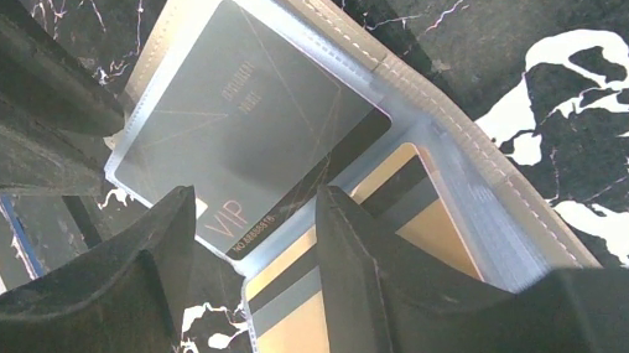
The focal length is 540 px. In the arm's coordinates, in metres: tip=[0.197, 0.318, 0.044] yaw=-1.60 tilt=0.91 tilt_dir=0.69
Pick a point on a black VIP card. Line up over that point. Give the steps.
Black VIP card: at (255, 128)
Where the gripper would land: (258, 181)
Error right in the picture ≈ 0.003 m
Error up in the picture ≈ 0.017 m
Picture right, in the arm's axes = (cos(yaw), sin(yaw)) = (cos(-1.60), sin(-1.60)) = (-0.029, -1.000)
Picture up, in the arm's axes = (-sin(yaw), cos(yaw)) = (1.000, -0.029)
Move = error right * picture right + error up * picture up = 0.003 * (-0.029, -1.000) + 0.017 * (1.000, -0.029) = (0.017, -0.003) m
Goal = tip + move = (0.197, 0.318) + (0.017, -0.003) = (0.214, 0.315) m
Distance to move = sqrt(0.017^2 + (-0.003)^2) = 0.017 m
Already lined up (within 0.02 m)? 0.017 < 0.02, so yes
